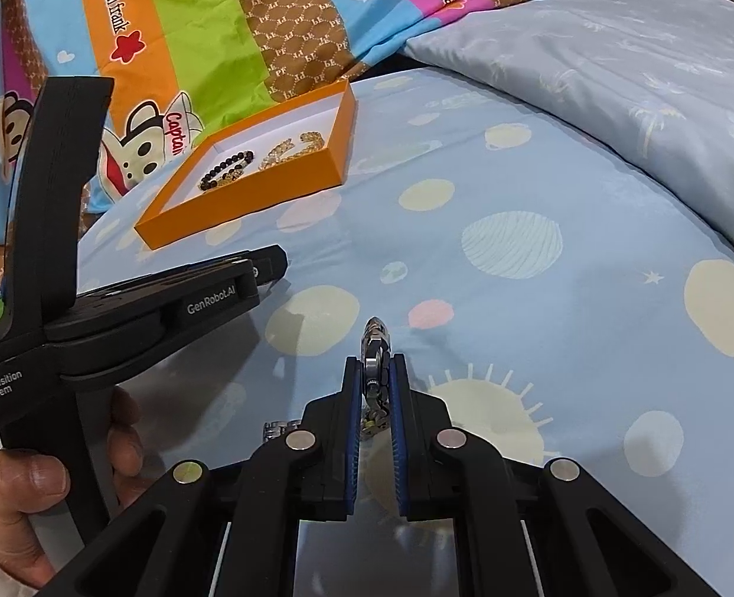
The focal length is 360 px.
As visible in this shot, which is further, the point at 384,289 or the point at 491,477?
the point at 384,289

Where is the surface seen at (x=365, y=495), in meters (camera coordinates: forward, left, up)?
(0.117, 0.001, -0.070)

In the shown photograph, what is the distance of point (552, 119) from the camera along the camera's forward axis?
0.232 m

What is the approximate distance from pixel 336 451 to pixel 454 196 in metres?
0.171

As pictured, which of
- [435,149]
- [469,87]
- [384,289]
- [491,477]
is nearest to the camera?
[491,477]

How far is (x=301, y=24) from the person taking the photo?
1.506 feet

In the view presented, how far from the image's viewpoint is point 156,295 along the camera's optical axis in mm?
96

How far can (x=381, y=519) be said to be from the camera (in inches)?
4.31

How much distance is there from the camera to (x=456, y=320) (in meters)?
0.151

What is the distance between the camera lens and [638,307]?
12.1cm

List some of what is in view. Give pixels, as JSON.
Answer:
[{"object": "silver watch", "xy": [374, 354]}]

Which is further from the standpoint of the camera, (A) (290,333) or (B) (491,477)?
(A) (290,333)

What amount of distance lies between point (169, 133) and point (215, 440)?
54.5 centimetres

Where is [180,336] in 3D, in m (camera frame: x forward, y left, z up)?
(0.102, 0.057, -0.012)

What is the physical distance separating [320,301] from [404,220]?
68 mm

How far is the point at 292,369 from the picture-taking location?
0.164 meters

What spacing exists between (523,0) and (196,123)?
63.0cm

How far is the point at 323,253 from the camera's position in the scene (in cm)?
21.1
